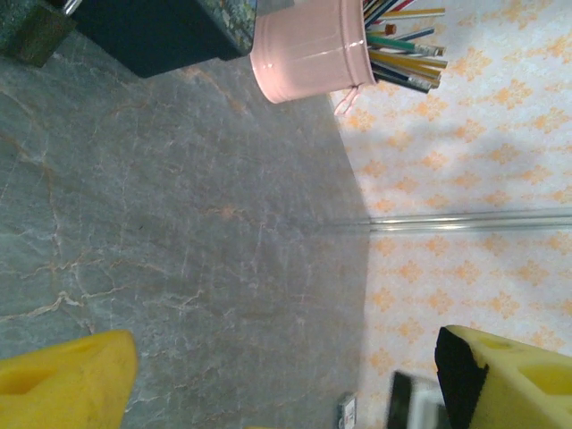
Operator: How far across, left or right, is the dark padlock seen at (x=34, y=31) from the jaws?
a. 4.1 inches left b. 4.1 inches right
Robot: a. 4.1 inches left
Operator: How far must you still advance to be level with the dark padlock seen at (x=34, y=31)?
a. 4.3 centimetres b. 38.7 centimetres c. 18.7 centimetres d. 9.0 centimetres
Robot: d. 9.0 centimetres
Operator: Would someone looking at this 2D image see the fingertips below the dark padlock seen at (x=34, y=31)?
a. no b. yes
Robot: b. yes
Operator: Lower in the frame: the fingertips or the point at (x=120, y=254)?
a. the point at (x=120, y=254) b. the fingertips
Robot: b. the fingertips
